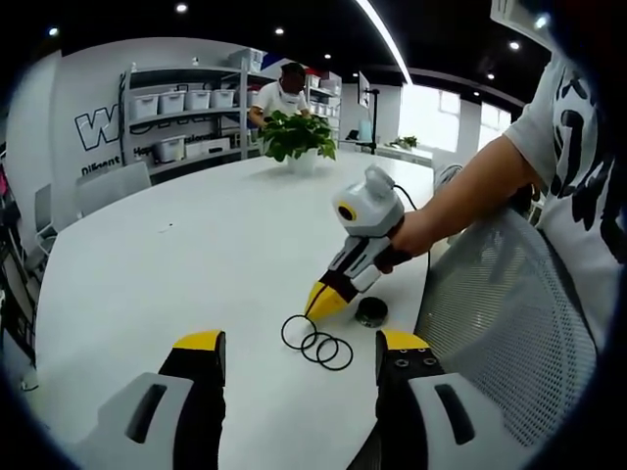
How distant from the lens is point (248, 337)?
0.760 ft

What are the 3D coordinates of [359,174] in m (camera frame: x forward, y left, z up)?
(1.002, -0.252, 0.325)

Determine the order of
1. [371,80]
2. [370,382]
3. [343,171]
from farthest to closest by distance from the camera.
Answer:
1. [371,80]
2. [343,171]
3. [370,382]

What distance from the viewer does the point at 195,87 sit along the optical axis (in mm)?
1917

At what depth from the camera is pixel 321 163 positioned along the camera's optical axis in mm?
1222

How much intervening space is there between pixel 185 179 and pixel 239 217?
66.6 cm

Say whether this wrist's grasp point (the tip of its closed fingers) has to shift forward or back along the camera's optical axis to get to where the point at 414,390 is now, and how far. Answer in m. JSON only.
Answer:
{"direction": "back", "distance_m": 0.065}

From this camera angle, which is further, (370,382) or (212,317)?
(212,317)

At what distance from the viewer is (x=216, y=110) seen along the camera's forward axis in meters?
1.86

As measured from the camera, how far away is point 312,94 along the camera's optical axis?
3688 mm

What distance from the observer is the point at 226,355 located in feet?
0.67

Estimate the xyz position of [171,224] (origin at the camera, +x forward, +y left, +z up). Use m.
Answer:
(0.479, 0.378, 0.038)

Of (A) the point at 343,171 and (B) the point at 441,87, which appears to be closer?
(A) the point at 343,171

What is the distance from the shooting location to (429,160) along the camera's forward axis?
3.10 meters

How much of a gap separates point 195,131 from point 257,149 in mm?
966

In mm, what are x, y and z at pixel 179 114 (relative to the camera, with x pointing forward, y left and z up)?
(1527, 1329, 1276)

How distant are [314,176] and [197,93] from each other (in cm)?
190.3

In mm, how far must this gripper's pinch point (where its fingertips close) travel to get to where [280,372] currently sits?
125

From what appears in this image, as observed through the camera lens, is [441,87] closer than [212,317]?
No

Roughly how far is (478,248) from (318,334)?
0.29 meters

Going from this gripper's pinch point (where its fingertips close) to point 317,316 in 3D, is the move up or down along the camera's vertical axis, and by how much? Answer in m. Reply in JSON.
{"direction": "down", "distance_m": 0.033}

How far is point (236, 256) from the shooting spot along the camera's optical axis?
378mm

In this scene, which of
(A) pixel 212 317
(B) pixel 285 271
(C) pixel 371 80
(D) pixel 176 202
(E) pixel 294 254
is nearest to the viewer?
(A) pixel 212 317

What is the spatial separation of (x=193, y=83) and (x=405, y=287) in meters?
3.15

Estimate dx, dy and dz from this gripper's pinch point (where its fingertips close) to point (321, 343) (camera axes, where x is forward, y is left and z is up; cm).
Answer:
(11.2, -1.1, -6.8)

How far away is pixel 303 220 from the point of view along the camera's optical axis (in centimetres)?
51.6

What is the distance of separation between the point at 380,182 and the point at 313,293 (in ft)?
0.51
